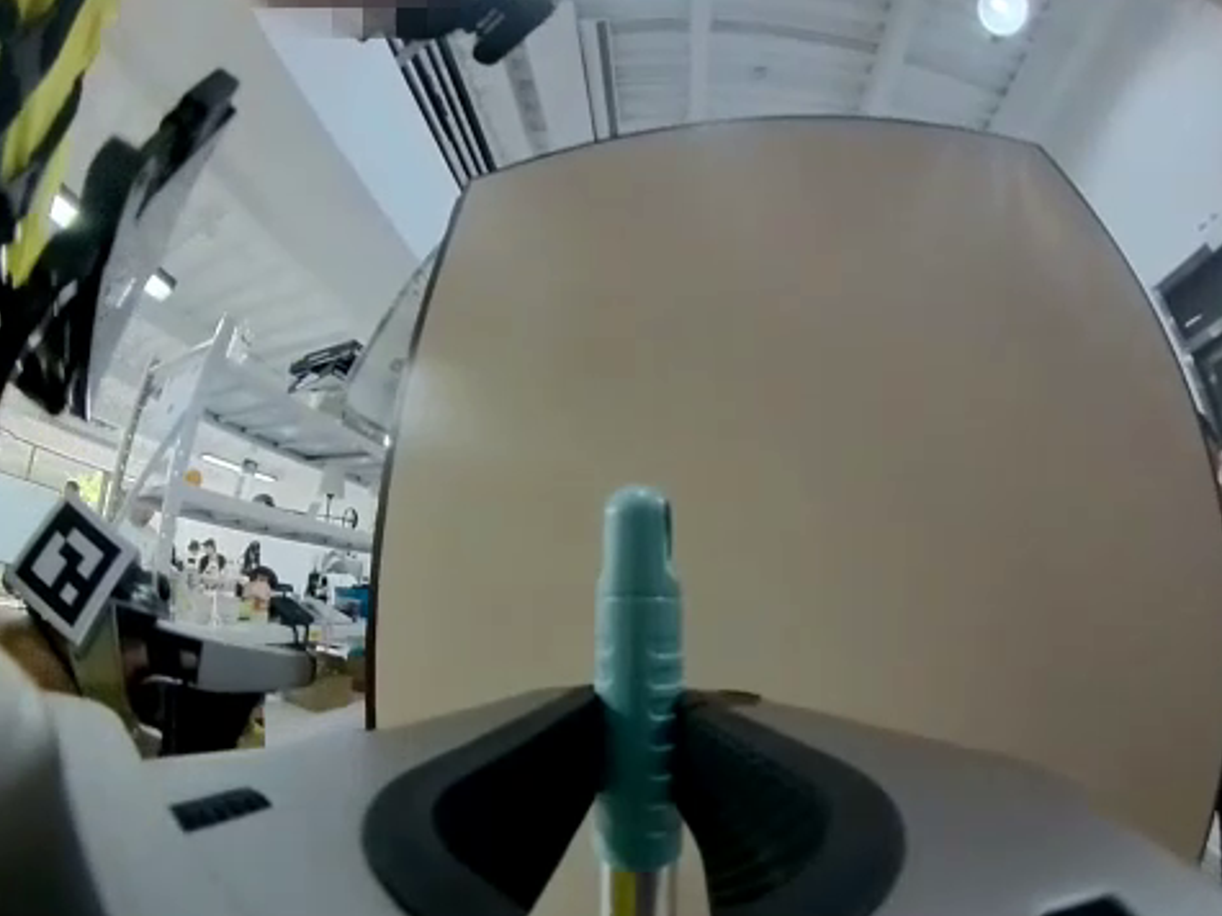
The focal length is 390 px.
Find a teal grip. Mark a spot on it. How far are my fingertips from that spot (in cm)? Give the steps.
Where the fingertips would meet: pixel (615, 681), depth ~ 10.7 cm
Teal grip: pixel (639, 595), depth ~ 9.2 cm
Ahead = object depth - fingertip depth = 9.2 - 10.7 = -1.5 cm
Right of the fingertips ~ 0.7 cm
Down from the fingertips ~ -3.0 cm
Distance = sqrt(ahead**2 + right**2 + down**2) = sqrt((-1.5)**2 + 0.7**2 + (-3.0)**2) = 3.4 cm
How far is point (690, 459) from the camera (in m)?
0.291
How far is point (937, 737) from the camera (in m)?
0.207
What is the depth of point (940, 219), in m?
0.299
